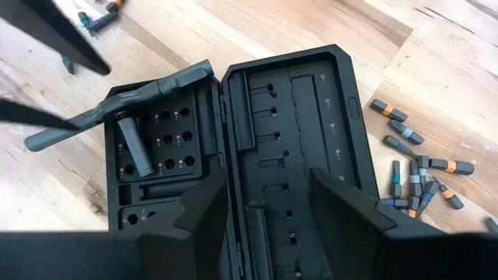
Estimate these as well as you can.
Is the gap between the fingertips and the black tool case seen at (271, 148) smaller than 0.03 m? Write 1 for yes and 0 for no.
=> 0
distance from camera to the dark grey ratchet handle seen at (117, 105) (metres)?
=> 0.174
hmm, the dark grey ratchet handle seen at (117, 105)... left of my hand or right?
=> left
Up or down in my own frame, to aim at the dark grey ratchet handle seen at (117, 105)?
=> up
